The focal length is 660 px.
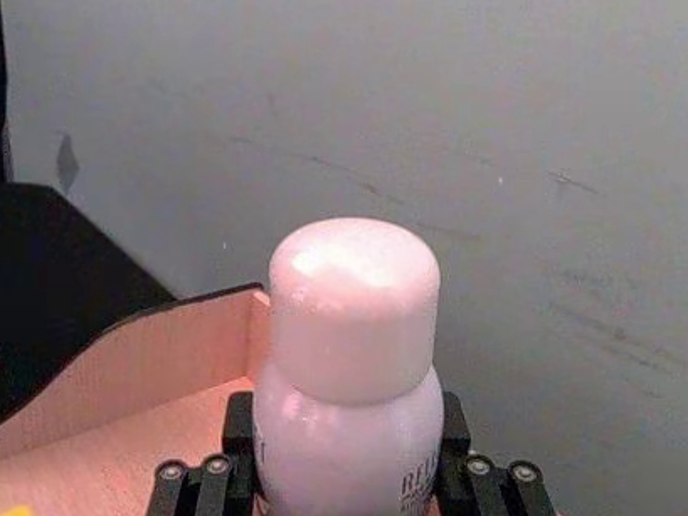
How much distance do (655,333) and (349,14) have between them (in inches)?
9.23

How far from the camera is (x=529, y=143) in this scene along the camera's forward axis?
31.3 cm

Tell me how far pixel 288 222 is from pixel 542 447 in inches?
8.65

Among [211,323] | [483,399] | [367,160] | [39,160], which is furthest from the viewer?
[39,160]

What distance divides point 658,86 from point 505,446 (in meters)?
0.201

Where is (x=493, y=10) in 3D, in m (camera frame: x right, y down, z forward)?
(0.071, -0.117, 0.309)

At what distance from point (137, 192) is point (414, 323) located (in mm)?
567

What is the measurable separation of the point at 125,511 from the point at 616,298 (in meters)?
0.230

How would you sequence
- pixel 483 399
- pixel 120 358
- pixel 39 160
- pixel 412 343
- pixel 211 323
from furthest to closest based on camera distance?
pixel 39 160, pixel 483 399, pixel 211 323, pixel 120 358, pixel 412 343

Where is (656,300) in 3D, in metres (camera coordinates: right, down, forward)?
(0.132, 0.017, 0.286)

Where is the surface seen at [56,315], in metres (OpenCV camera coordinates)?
(-0.245, 0.049, 0.556)

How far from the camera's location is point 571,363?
1.063ft

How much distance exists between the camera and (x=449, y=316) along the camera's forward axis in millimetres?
375

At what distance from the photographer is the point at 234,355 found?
361 millimetres

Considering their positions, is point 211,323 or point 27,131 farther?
point 27,131

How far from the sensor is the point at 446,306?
1.231ft

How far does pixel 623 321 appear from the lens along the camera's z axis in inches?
11.79

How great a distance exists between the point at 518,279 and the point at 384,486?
0.713ft

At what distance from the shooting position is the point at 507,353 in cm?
35.1

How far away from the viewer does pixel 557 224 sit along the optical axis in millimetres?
312

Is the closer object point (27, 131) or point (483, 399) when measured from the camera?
point (483, 399)

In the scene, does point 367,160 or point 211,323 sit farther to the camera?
point 367,160

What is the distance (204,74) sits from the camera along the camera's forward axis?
50.9 centimetres
